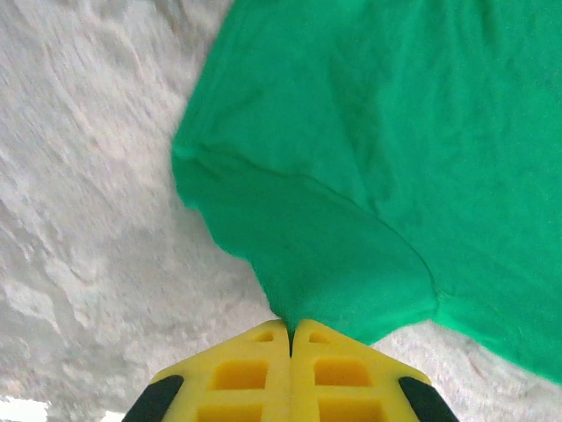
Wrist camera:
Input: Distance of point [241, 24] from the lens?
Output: About 21.5cm
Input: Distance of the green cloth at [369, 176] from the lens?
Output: About 22.9cm
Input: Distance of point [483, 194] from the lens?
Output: About 23.8cm
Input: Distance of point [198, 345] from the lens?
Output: About 19.2cm
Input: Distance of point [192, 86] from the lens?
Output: About 20.4cm
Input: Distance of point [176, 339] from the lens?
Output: About 18.8cm
